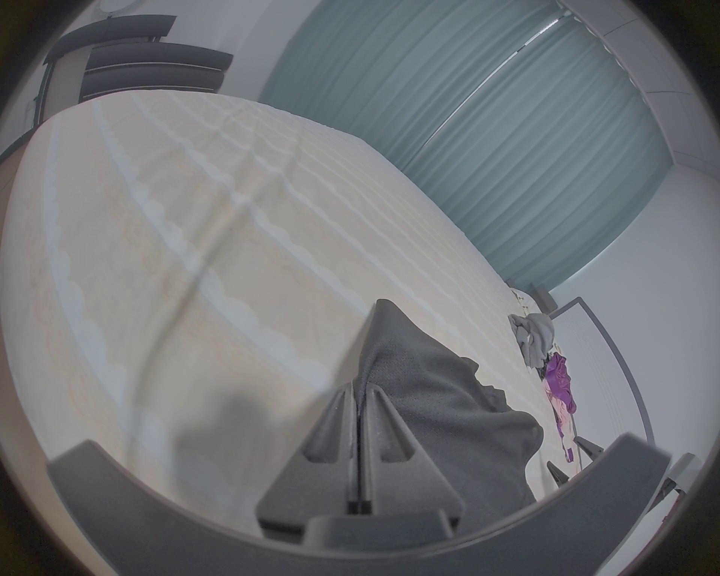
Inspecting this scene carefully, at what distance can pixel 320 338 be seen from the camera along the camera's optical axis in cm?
12.7

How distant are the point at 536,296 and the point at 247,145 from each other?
207.6 cm

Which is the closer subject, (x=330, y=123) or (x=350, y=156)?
(x=350, y=156)

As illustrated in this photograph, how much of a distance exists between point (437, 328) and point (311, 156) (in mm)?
366

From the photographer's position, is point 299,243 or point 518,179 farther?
point 518,179

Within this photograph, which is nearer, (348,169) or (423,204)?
(348,169)

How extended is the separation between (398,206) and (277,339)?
0.435 m

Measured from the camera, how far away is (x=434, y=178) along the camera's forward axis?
1.291 metres

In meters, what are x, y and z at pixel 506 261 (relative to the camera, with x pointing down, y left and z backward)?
(-0.222, -1.240, -1.400)

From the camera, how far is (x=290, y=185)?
214 mm

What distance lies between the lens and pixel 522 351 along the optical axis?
445 mm

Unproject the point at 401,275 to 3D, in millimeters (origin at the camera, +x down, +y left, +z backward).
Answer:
(-17, -55, -249)

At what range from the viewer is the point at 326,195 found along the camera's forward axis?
0.254 m

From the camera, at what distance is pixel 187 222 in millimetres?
108

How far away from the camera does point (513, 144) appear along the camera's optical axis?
0.939 metres

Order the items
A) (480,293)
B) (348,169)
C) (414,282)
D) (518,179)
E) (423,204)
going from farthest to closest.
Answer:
(518,179)
(423,204)
(480,293)
(348,169)
(414,282)

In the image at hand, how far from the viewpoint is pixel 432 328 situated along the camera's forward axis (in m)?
0.220

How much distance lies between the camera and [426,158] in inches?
48.53

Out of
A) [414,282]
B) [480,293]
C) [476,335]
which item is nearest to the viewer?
[414,282]

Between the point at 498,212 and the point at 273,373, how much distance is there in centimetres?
171.0

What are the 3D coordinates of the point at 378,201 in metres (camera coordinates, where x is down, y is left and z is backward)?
(-0.176, -0.038, -0.375)

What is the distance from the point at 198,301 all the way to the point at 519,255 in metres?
1.906

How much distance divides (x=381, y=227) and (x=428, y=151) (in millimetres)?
1354
